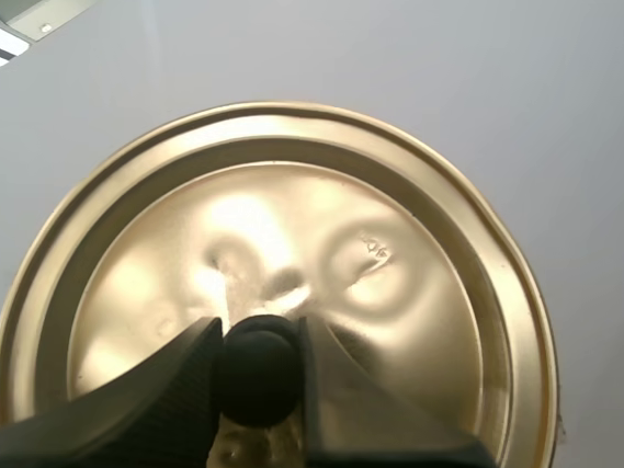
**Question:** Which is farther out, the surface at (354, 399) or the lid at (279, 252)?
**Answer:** lid at (279, 252)

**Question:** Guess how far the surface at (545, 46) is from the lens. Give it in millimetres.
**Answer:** 260

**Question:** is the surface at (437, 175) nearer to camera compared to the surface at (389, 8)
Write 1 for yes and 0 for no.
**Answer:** 1

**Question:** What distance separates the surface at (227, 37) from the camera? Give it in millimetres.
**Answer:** 282

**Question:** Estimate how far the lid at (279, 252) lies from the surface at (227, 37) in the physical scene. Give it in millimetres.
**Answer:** 203

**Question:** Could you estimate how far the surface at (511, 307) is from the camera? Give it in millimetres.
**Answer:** 130

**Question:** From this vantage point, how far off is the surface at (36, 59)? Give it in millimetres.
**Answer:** 293

